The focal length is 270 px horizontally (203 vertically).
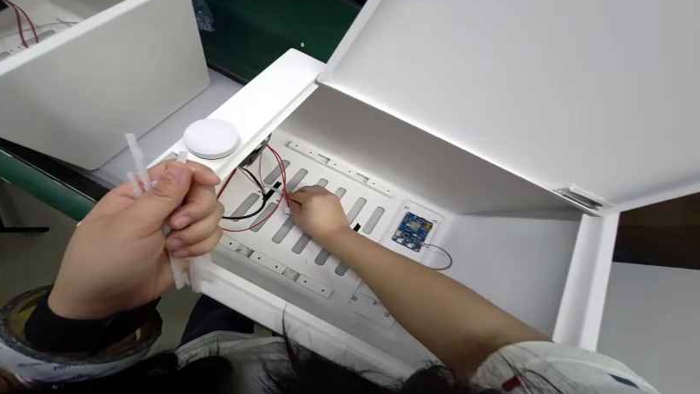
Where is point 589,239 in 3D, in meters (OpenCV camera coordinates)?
(0.237, 0.050, 0.352)

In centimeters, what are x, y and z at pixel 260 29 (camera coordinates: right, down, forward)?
(-19.6, -50.0, 51.0)

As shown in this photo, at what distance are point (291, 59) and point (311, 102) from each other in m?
0.23

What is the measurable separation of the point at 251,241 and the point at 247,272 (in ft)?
0.20

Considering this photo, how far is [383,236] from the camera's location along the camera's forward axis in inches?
21.08

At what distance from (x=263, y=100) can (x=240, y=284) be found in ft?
0.72

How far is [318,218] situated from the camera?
0.41m

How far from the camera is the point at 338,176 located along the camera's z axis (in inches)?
20.41

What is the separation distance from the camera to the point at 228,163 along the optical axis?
224mm

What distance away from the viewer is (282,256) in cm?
46.5

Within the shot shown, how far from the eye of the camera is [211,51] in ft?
1.53

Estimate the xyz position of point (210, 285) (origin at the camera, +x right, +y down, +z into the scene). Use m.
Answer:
(-0.104, 0.086, 0.203)

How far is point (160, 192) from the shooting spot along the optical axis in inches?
5.52

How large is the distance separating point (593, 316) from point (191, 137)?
41.0 centimetres

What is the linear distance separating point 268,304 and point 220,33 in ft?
2.20

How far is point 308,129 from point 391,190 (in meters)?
0.22

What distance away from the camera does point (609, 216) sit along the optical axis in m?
0.36

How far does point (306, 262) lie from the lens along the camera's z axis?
1.582ft

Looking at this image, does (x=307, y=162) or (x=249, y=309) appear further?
(x=307, y=162)
